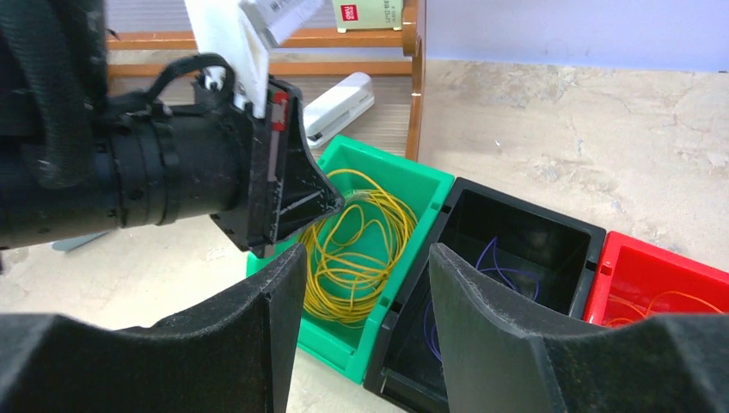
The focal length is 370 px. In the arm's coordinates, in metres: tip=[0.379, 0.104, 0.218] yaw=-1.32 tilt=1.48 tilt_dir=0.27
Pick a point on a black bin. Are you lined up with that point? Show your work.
Black bin: at (545, 245)
Going straight down, the gripper lands at: (395, 342)
Gap right in the image: about 0.129 m
Gap up in the image: about 0.081 m
Image right, in the arm's axes = (cos(yaw), sin(yaw)) = (cos(-1.32), sin(-1.32)) = (0.248, -0.969)
Image up, in the arm's axes = (-sin(yaw), cos(yaw)) = (0.969, 0.248)
Move = gap right * image right + gap up * image up = 0.129 * (0.248, -0.969) + 0.081 * (0.969, 0.248) = (0.110, -0.105) m
Target = tip + move = (0.379, 0.104) + (0.110, -0.105) = (0.489, -0.001) m
Distance to move = sqrt(0.110^2 + (-0.105)^2) = 0.152 m
Lined up (within 0.02 m)? 0.152 >= 0.02, so no
